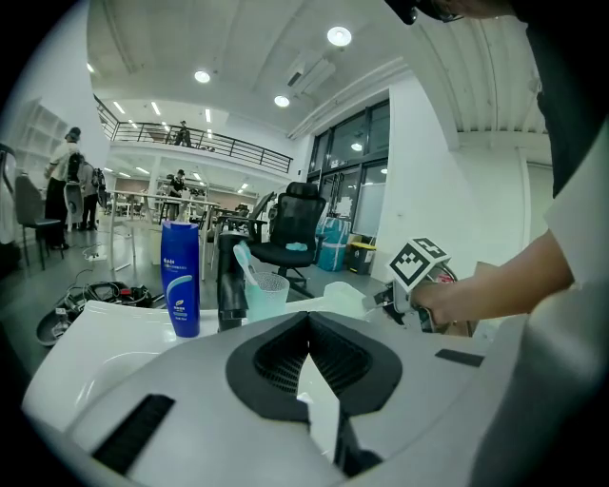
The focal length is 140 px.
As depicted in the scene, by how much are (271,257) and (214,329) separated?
2.629ft

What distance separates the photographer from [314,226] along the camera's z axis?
1.384 m

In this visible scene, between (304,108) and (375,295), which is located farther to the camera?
(304,108)

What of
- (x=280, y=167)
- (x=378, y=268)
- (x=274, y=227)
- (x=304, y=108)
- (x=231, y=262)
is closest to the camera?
(x=231, y=262)

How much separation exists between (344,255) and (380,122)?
346.5 cm

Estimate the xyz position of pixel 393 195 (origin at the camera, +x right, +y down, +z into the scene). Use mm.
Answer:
(1549, -824, 2219)

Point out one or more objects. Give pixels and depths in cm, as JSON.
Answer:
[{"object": "black faucet", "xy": [232, 284], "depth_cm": 15.8}, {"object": "blue shampoo bottle", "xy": [181, 281], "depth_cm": 15.6}]

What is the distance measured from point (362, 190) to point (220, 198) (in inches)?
221.29

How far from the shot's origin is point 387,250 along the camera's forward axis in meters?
2.258

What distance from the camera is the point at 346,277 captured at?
215.5 cm

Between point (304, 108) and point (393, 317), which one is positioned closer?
point (393, 317)

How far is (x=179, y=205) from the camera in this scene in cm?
298.9

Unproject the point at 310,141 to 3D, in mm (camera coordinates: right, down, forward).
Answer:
(208, -3838, 4769)

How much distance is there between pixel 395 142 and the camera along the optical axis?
2115mm

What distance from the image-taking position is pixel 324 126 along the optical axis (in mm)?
4119

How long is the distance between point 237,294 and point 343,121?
5.409 m

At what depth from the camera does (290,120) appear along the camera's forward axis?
455.1 centimetres

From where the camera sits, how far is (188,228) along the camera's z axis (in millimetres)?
158
